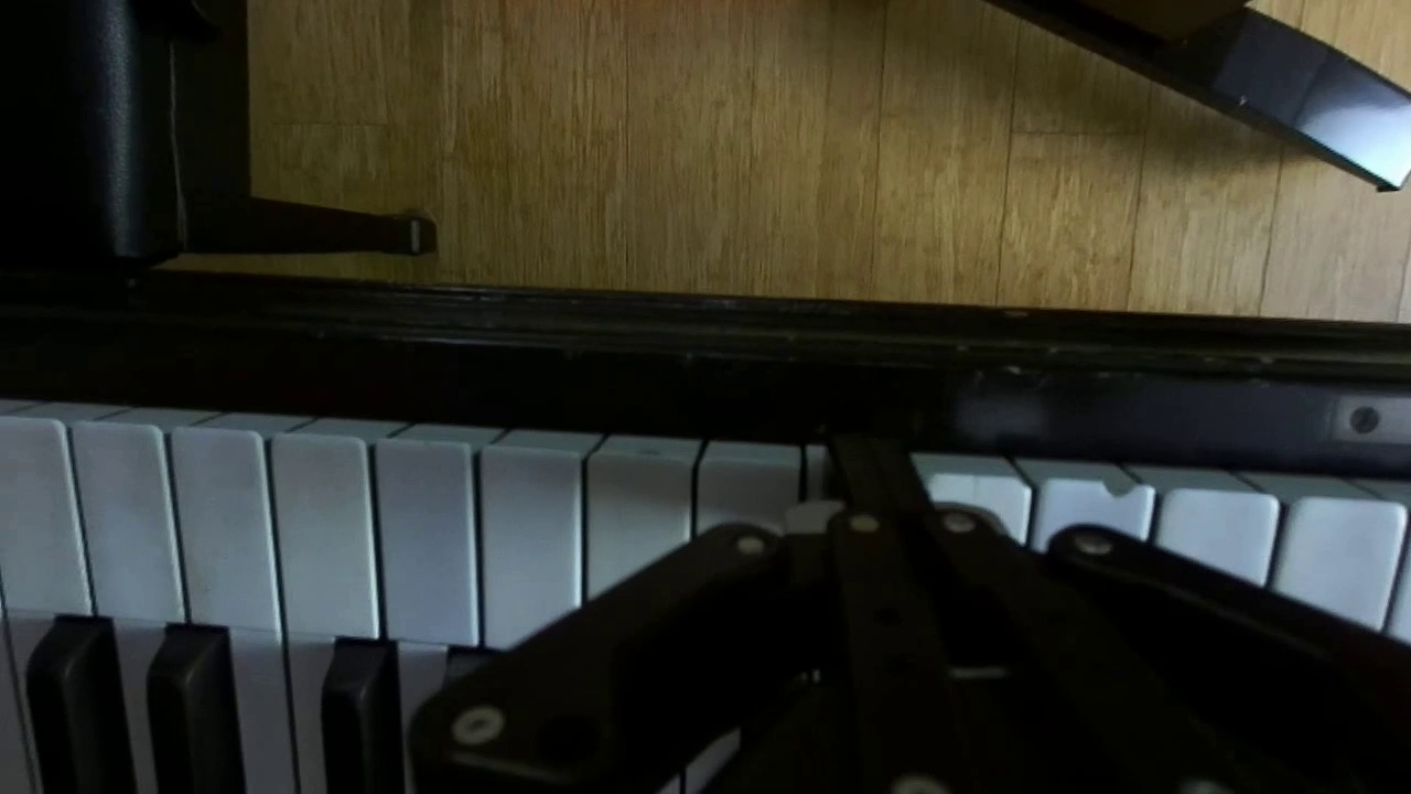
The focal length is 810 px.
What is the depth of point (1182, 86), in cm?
72.0
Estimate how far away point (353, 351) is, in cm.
19.0
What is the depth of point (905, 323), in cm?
19.8
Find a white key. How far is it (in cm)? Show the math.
Pixel: (531, 461)
Opposite edges: (482, 537), (581, 543)
Span in the image = sqrt((581 - 482)^2 + (543 - 537)^2) = 99 px
Real span: about 2.2 cm
Distance = focal length * real span / span in the image = 810 * 2.2 / 99 = 18.0 cm
